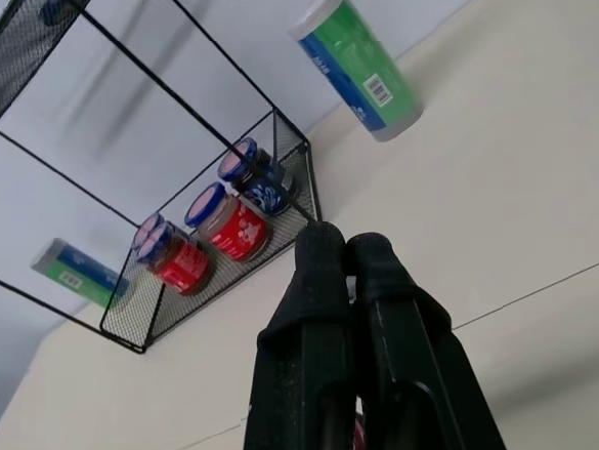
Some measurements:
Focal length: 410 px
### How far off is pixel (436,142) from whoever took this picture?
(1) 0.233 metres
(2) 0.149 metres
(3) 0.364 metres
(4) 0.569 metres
(3) 0.364 metres

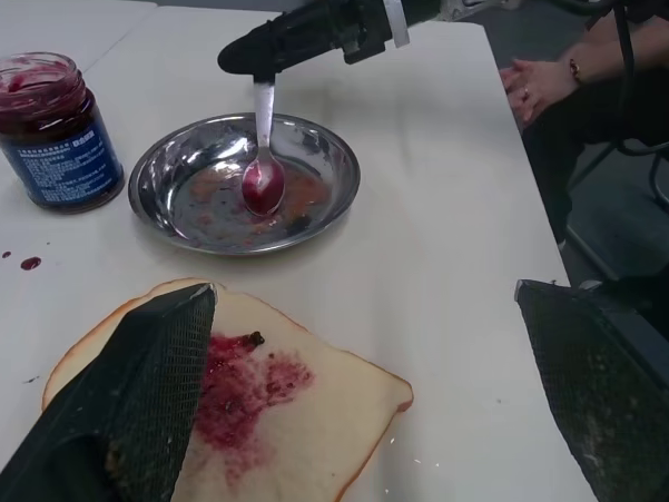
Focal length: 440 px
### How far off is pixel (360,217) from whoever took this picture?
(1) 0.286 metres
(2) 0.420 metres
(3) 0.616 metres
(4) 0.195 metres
(1) 0.286 metres

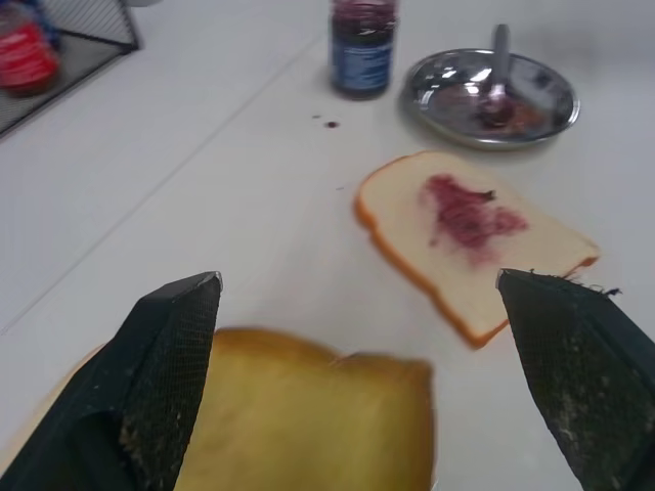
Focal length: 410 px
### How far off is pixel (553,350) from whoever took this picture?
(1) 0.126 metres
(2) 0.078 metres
(2) 0.078 metres

